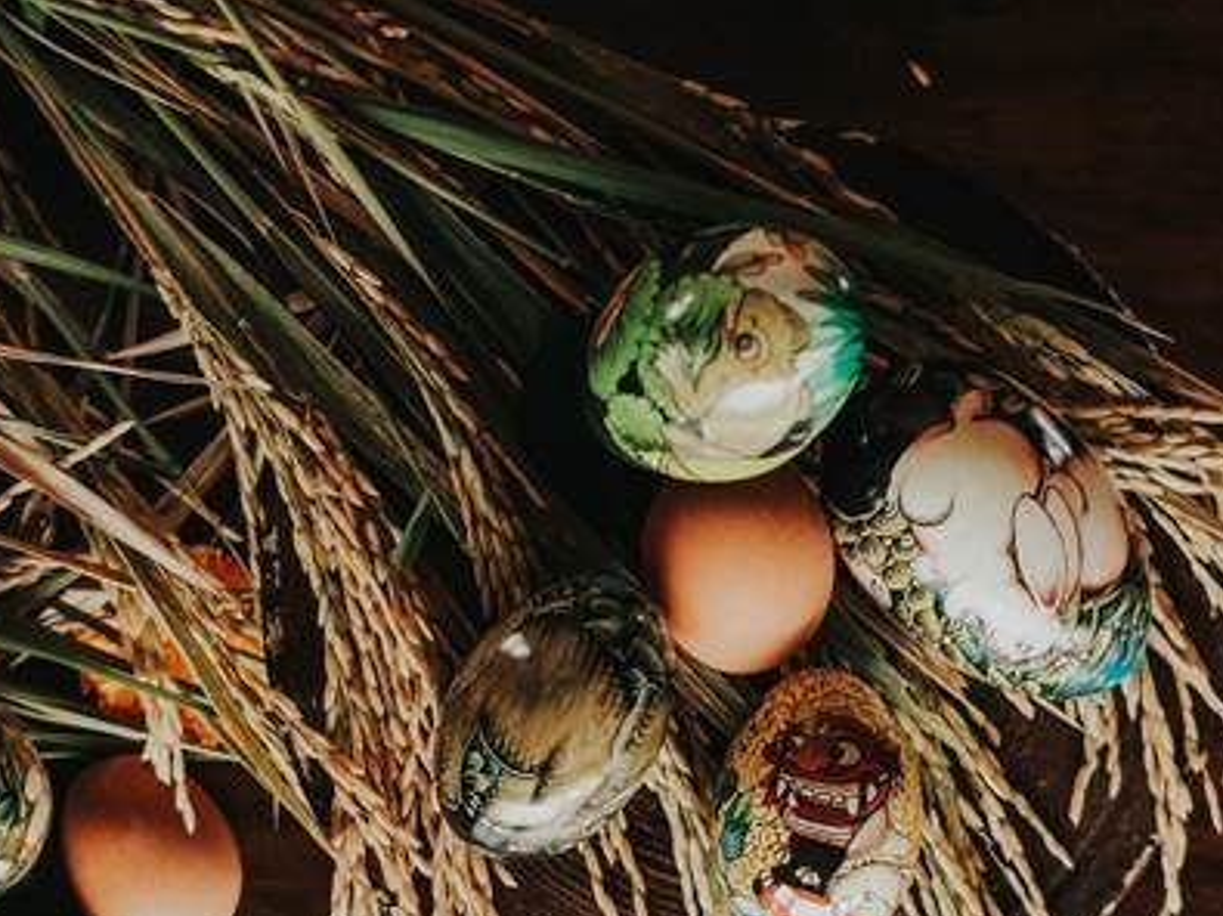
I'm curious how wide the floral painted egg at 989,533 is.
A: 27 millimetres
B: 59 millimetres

B

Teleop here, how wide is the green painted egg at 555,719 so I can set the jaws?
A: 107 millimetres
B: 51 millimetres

B

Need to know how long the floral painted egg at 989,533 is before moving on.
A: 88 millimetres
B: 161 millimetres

A

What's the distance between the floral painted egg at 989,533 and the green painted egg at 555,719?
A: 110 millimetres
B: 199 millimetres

A

